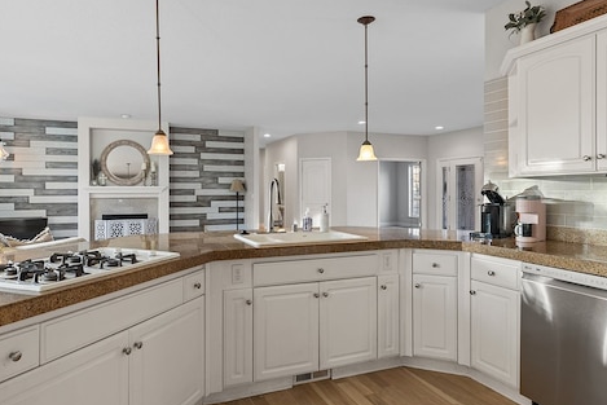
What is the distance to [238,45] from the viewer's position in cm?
353

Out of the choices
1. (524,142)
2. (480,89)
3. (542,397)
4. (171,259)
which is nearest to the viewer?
(171,259)

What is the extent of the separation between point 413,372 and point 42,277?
2.42 metres

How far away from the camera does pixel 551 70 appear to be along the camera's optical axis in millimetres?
2476

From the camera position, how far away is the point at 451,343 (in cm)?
281

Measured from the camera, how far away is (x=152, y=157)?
7004 mm

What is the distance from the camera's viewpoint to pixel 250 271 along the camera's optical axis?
2392mm

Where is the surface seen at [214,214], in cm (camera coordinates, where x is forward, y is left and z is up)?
(764, 171, -22)

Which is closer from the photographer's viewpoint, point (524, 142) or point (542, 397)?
point (542, 397)

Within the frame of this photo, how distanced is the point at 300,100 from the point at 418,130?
365cm

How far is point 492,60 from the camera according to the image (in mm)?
3068

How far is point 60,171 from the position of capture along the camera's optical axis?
653 centimetres

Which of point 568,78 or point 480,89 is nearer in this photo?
point 568,78

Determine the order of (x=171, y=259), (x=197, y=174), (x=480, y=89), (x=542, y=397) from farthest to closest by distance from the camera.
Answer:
(x=197, y=174) → (x=480, y=89) → (x=542, y=397) → (x=171, y=259)

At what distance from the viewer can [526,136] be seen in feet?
8.69

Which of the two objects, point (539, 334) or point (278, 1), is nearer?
point (539, 334)

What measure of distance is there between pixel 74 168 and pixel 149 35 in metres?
4.34

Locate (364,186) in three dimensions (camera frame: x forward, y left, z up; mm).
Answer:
(8663, -1225, 322)

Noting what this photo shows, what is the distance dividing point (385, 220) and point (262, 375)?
9598mm

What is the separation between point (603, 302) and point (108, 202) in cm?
670

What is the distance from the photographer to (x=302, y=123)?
7.57 m

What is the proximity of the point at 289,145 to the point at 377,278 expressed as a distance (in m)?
6.87

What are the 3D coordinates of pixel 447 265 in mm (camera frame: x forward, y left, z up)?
(2799, -928, -415)
